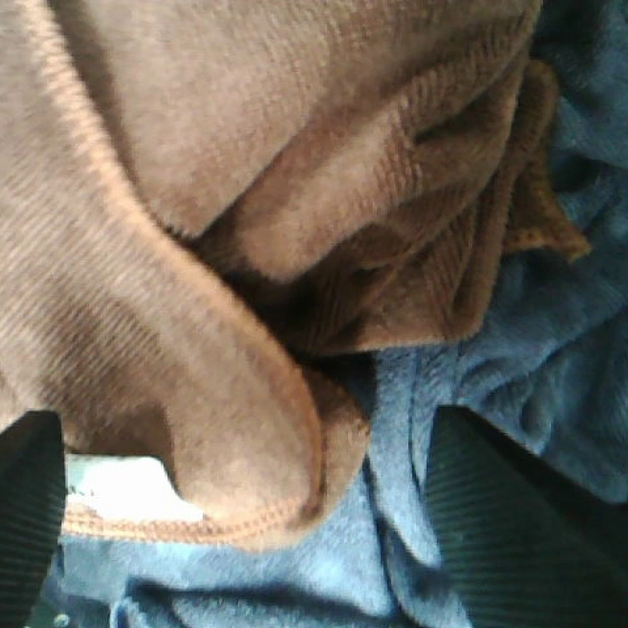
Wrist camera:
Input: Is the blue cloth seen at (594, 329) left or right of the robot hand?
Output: Right for the blue cloth seen at (594, 329).
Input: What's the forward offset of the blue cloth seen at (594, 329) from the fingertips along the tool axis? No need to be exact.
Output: Roughly 4 cm ahead of the tips.
